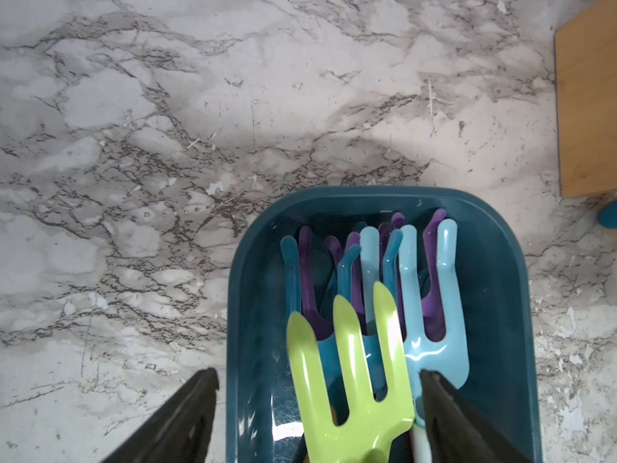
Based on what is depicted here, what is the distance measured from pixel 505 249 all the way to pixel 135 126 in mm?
258

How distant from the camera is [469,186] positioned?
0.215 metres

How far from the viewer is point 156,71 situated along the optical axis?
0.654 feet

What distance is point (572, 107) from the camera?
21.8 cm

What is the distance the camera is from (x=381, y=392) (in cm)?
13.8

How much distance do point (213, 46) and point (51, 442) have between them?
280mm

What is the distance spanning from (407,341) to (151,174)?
206 mm

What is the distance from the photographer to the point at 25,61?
0.627 ft

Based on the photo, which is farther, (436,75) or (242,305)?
(436,75)

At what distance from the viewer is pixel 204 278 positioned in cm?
18.8

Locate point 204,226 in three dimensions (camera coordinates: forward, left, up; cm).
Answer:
(19.2, 7.5, 0.3)

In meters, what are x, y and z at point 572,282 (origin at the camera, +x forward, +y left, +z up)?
(0.217, -0.230, -0.041)

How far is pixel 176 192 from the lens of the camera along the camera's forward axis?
19.2 centimetres

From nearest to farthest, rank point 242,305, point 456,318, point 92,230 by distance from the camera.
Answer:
point 242,305
point 456,318
point 92,230

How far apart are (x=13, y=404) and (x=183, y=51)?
0.253m

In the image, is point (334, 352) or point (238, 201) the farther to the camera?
point (238, 201)

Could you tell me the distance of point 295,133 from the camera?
0.673ft

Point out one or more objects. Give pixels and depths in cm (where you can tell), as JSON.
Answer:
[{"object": "box wall", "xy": [247, 305]}, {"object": "darker blue rake", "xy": [290, 272], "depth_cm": 15.2}, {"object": "light-blue rake", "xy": [442, 363], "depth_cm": 15.9}, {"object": "purple rake", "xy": [434, 306], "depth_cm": 16.9}]
